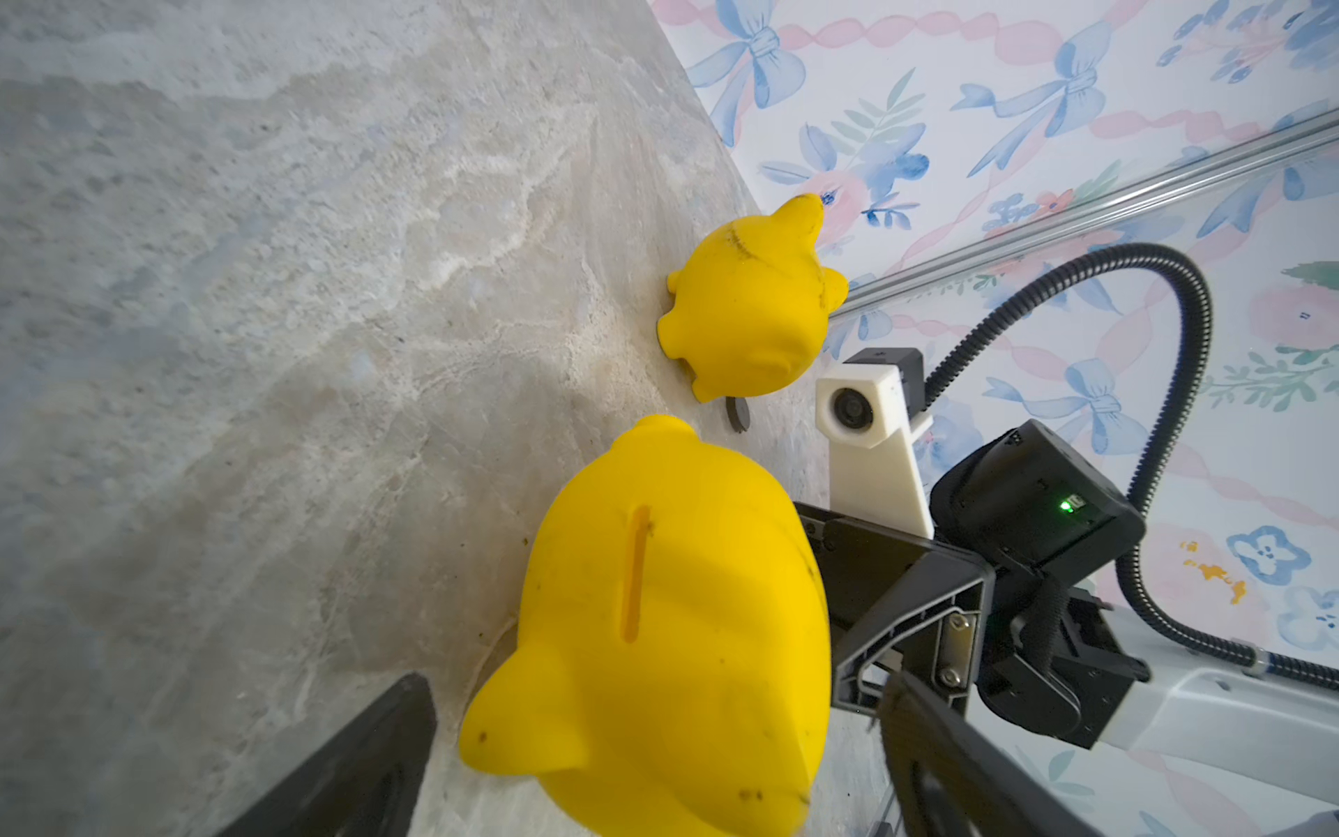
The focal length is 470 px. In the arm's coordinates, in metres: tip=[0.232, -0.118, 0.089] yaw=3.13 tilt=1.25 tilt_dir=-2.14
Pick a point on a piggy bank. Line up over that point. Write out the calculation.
Piggy bank: at (755, 291)
Spot straight below the gripper: (659, 691)
Offset right in the picture ≈ 0.115 m
Offset up in the picture ≈ 0.188 m
Picture right, in the arm's axes = (cos(yaw), sin(yaw)) = (cos(3.13), sin(3.13)) = (-1.000, 0.012)
Picture up, in the arm's axes = (-sin(yaw), cos(yaw)) = (-0.012, -1.000)
Move = offset right · picture right + offset up · picture up = 0.115 · (-1.000, 0.012) + 0.188 · (-0.012, -1.000) = (-0.117, -0.187) m
Goal = tip + move = (0.232, -0.118) + (-0.117, -0.187) = (0.115, -0.305) m
Distance to move = √((-0.117)² + (-0.187)²) = 0.221 m
Already lined up (within 0.02 m)? 0.221 ≥ 0.02, so no
